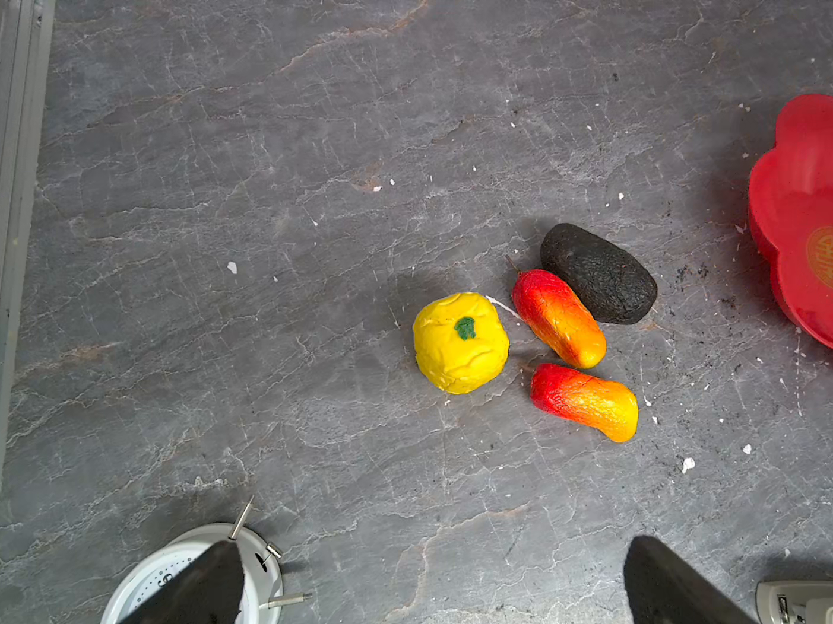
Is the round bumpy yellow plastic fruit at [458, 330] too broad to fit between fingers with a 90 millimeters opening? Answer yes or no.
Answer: no
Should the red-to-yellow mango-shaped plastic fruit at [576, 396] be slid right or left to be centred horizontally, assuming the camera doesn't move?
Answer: left
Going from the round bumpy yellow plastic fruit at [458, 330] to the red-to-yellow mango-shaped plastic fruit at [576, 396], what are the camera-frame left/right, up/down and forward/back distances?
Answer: right: 83 millimeters, then down: 42 millimeters, then forward: 26 millimeters
